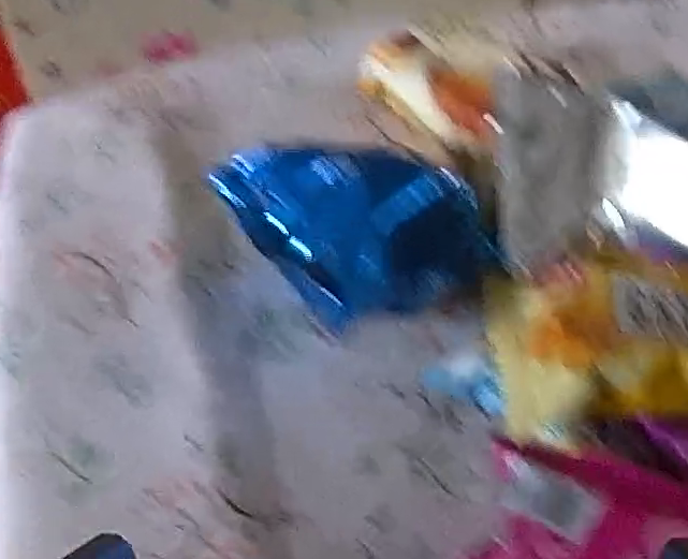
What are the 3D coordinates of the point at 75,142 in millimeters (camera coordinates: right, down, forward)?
(-125, -65, 355)

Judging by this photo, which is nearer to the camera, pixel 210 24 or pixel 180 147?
pixel 180 147

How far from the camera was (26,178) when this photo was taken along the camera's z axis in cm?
34.4

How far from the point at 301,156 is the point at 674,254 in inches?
4.99

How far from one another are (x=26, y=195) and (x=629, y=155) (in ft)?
0.819

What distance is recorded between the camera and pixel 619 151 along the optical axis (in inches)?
9.63

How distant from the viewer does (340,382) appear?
0.843 feet

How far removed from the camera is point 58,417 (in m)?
0.257

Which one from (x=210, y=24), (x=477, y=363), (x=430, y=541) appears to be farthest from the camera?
(x=210, y=24)

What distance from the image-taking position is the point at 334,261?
0.774ft

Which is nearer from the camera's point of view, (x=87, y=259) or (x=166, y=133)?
(x=87, y=259)

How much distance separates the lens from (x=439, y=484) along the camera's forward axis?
0.232 meters

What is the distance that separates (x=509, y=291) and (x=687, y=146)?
87 mm

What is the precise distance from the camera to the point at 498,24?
40.1cm

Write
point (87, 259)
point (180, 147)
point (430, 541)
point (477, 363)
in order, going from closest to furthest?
1. point (430, 541)
2. point (477, 363)
3. point (87, 259)
4. point (180, 147)

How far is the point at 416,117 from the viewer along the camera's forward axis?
311 millimetres

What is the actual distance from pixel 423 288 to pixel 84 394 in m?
0.120

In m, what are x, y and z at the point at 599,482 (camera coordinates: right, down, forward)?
(0.065, 0.052, 0.194)

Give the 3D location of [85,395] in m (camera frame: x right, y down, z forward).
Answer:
(-0.089, 0.038, 0.261)

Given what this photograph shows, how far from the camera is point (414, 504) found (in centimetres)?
22.8

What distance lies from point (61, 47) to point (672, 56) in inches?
12.02

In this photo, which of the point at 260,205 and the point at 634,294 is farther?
the point at 260,205
